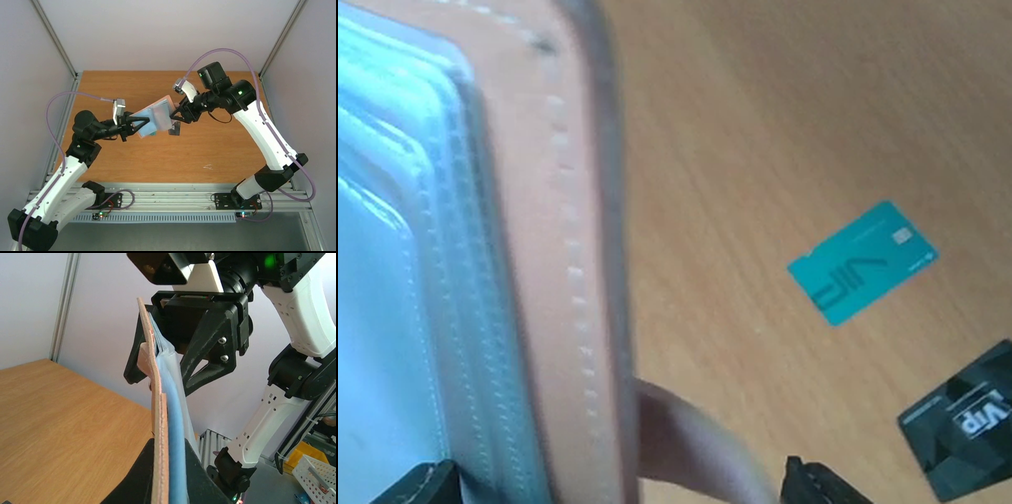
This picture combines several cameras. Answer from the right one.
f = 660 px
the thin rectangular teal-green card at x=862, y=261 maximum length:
8.6 centimeters
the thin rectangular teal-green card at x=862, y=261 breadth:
5.2 centimeters
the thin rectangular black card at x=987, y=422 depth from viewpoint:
38.8 centimeters
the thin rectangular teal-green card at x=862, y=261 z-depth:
44.1 centimeters
